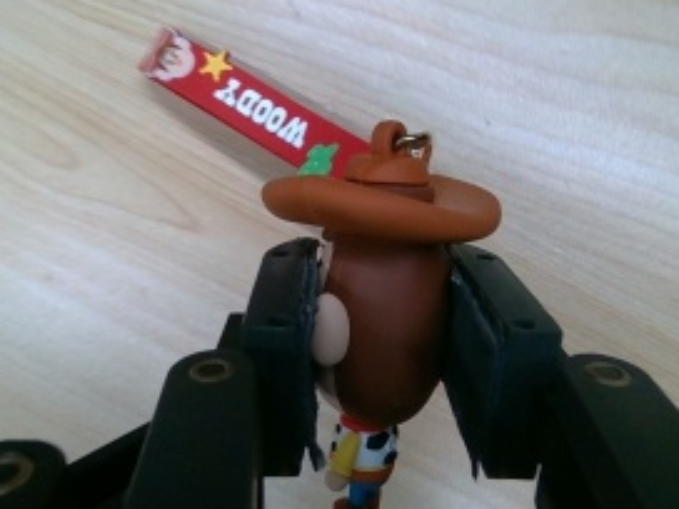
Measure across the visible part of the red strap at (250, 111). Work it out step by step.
Real size: about 1.7 cm
Edge pixels: (239, 130), (266, 85)
Size in the image = sqrt((266 - 239)^2 + (130 - 85)^2) = 52 px
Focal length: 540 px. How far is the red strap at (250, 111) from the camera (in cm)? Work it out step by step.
Distance from the camera = focal length * real size / size in the image = 540 * 1.7 / 52 = 17.7 cm
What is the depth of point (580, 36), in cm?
17.8
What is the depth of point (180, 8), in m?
0.187
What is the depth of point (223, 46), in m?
0.186
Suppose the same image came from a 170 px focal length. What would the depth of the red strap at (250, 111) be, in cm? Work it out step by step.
Distance from the camera = focal length * real size / size in the image = 170 * 1.7 / 52 = 5.6 cm
